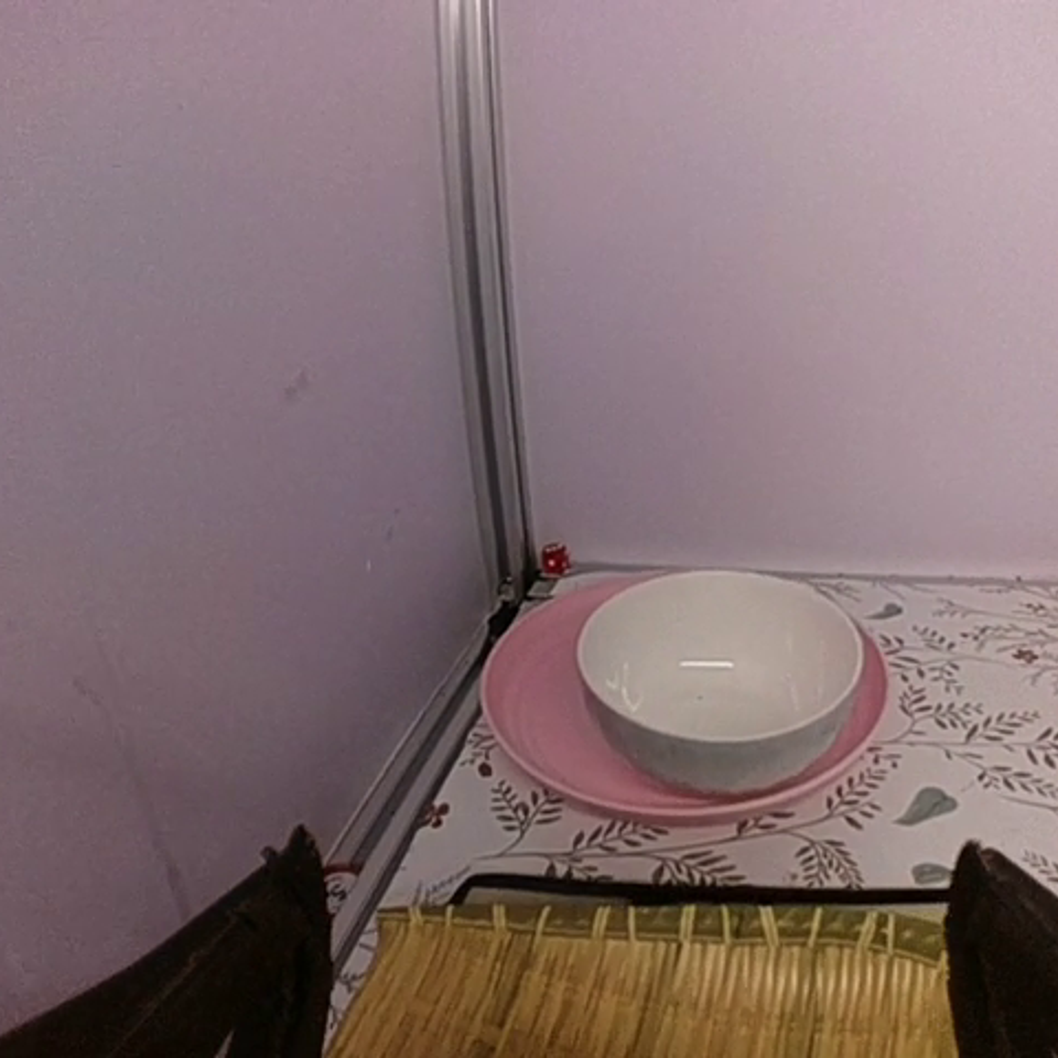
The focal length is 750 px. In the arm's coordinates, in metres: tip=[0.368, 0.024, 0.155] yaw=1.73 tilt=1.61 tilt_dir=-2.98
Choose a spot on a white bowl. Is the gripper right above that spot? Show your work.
White bowl: pixel (719, 673)
Spot straight below the gripper: below the picture
Gap right in the picture ≈ 0.032 m
Gap up in the picture ≈ 0.217 m
Picture right, in the arm's axes = (cos(yaw), sin(yaw)) = (cos(1.73), sin(1.73)) = (-0.159, 0.987)
Picture up, in the arm's axes = (-sin(yaw), cos(yaw)) = (-0.987, -0.159)
Move = gap right × picture right + gap up × picture up = 0.032 × (-0.159, 0.987) + 0.217 × (-0.987, -0.159) = (-0.219, -0.003) m
Target = tip + move = (0.368, 0.024) + (-0.219, -0.003) = (0.149, 0.021) m
Length of the move = √((-0.219)² + (-0.003)²) = 0.219 m
Lined up (within 0.02 m)? 0.219 ≥ 0.02, so no
